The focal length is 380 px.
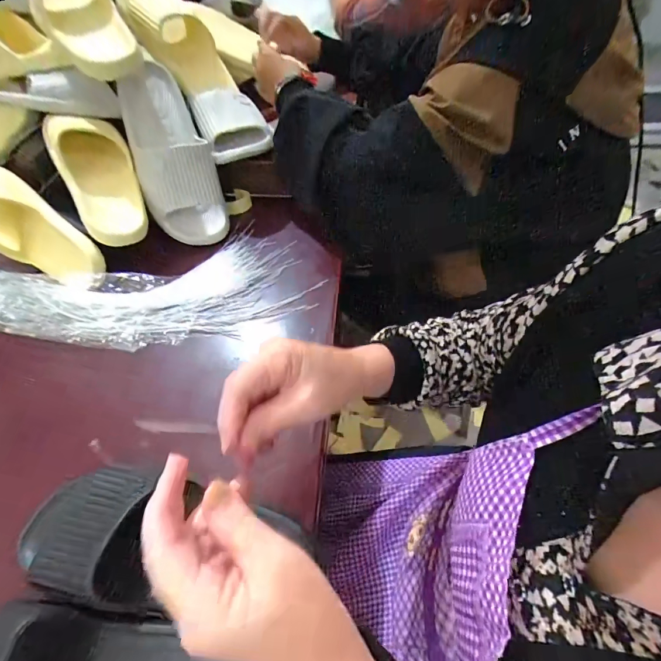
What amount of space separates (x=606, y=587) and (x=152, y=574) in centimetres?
22.3

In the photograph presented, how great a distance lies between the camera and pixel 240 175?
2.192 feet

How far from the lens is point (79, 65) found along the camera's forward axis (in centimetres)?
49.3

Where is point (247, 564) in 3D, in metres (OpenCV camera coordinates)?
(-0.042, 0.119, 0.191)

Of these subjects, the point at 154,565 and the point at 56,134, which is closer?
the point at 154,565

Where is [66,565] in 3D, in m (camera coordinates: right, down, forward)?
(-0.252, 0.226, 0.360)

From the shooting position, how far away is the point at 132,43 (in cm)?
50.1

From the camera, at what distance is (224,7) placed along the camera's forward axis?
2.765 feet

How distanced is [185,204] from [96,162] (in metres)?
0.13

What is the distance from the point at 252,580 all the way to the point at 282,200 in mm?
650

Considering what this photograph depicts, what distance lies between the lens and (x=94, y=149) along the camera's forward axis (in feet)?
1.73

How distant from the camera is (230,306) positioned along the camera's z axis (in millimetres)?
534

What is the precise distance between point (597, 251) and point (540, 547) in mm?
190

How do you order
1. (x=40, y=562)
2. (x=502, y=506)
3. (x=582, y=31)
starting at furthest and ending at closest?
(x=582, y=31) > (x=40, y=562) > (x=502, y=506)

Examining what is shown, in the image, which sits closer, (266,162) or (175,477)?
(175,477)

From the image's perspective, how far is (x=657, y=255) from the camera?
9.41 inches

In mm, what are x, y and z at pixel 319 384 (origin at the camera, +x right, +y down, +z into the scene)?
(-8, 37, 263)

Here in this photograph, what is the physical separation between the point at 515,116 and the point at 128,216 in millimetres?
542

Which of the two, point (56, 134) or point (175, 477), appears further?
point (56, 134)

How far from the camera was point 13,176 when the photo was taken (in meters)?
0.54

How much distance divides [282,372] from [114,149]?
49.5 cm

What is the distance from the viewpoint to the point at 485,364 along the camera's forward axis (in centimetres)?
36.9

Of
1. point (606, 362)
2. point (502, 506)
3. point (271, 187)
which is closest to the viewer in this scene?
point (606, 362)
